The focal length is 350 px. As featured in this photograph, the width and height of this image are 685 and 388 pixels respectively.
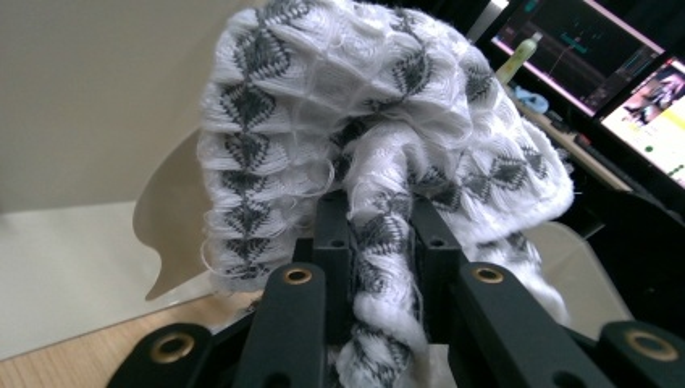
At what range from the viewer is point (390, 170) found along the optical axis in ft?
0.290

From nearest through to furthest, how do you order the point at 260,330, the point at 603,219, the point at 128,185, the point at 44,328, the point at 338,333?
the point at 260,330, the point at 338,333, the point at 44,328, the point at 128,185, the point at 603,219

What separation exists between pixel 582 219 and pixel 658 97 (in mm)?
606

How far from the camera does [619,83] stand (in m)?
1.572

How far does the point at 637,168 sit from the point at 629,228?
0.407 metres

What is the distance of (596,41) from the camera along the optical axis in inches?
61.87

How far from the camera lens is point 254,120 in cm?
8.5

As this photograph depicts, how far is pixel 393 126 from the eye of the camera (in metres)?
0.092

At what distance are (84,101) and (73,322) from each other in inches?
4.89

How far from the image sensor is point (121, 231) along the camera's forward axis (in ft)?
0.747

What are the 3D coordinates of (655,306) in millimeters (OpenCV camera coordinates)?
(1270, 450, 1409)

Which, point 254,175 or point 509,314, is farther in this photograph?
point 254,175

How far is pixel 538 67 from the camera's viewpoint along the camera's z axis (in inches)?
66.40

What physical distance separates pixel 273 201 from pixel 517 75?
194.5 centimetres

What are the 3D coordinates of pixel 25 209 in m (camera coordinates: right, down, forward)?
(-0.186, 0.008, 0.205)

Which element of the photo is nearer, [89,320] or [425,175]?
[425,175]

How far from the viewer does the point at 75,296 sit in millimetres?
188
